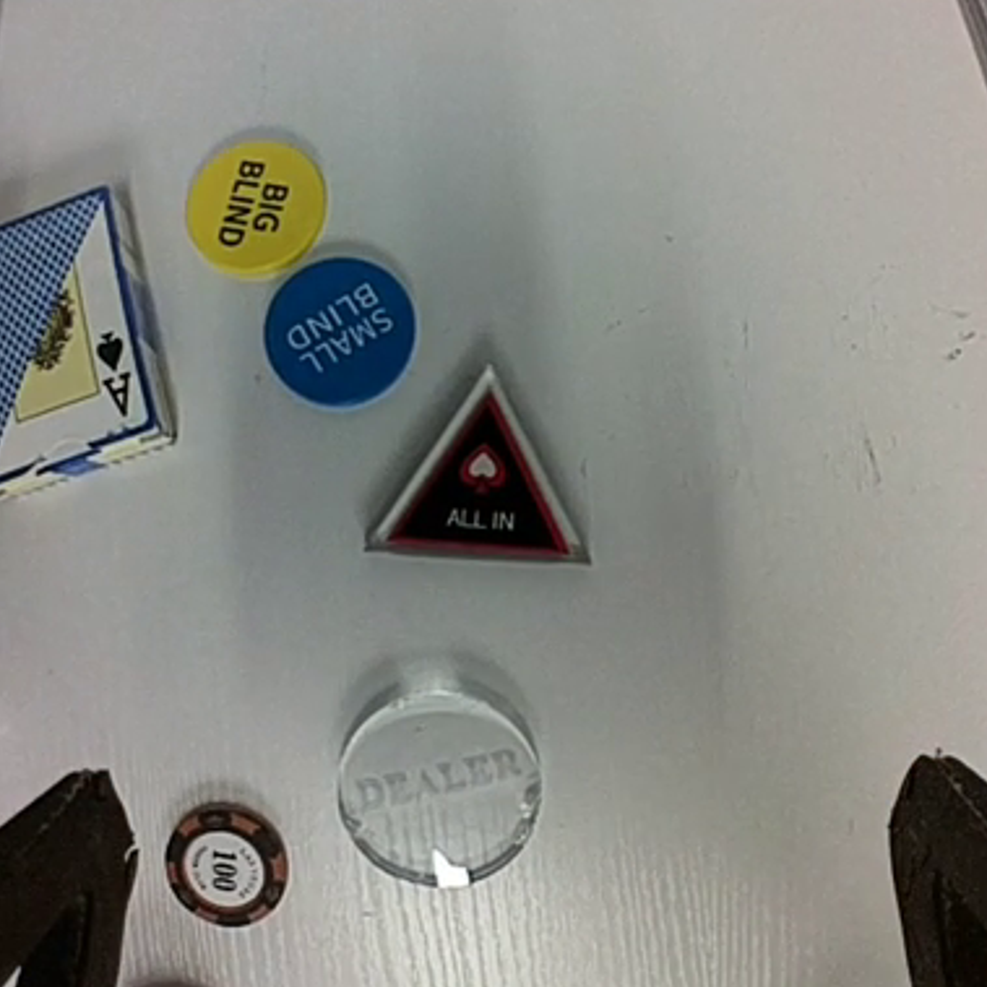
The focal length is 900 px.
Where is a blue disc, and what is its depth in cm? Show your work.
Position in the image: (339, 332)
Edge pixels: (286, 385), (395, 276)
Apparent size = sqrt((395 - 286)**2 + (385 - 276)**2) = 154 px
True size ~ 5.0 cm
Distance from the camera = focal length * true size / apparent size = 900 * 5.0 / 154 = 29.2 cm
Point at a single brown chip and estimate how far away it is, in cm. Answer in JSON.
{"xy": [227, 865], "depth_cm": 24.4}
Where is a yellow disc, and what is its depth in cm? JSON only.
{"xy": [256, 209], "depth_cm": 29.7}
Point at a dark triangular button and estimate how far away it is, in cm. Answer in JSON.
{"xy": [483, 480], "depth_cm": 27.8}
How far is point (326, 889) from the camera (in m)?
0.250
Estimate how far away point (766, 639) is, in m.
0.277
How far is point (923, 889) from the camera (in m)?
0.085
